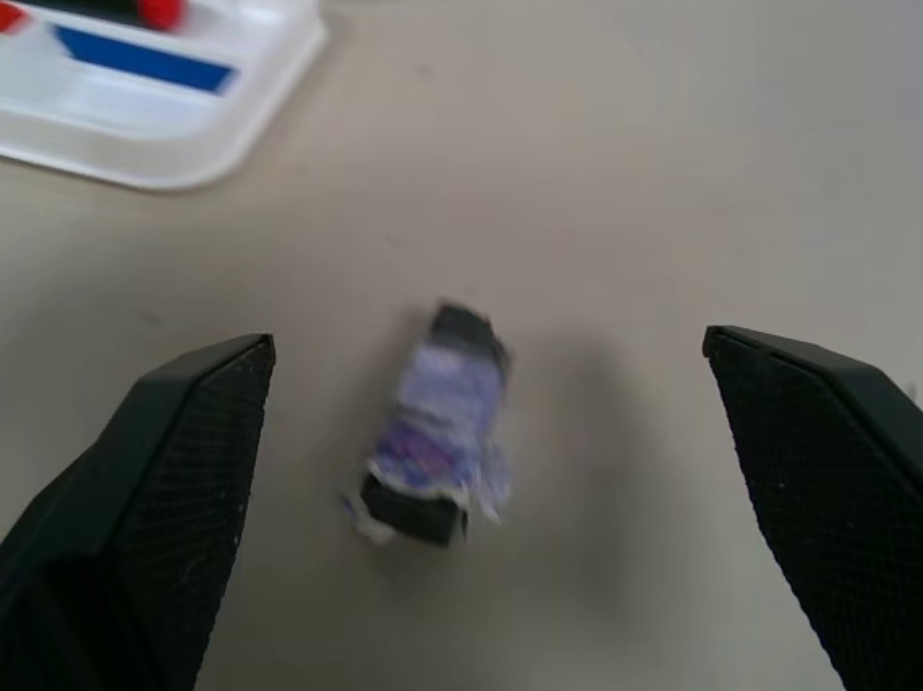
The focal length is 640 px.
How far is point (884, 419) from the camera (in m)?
0.066
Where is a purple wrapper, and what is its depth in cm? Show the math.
Position in the image: (436, 445)
Endpoints: (410, 537), (496, 335)
Size in the image = sqrt((496 - 410)**2 + (537 - 335)**2) = 220 px
Real size ~ 4.1 cm
Depth = focal length * real size / size in the image = 640 * 4.1 / 220 = 11.9 cm
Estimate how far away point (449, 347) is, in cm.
12.2
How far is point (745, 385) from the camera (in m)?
0.091
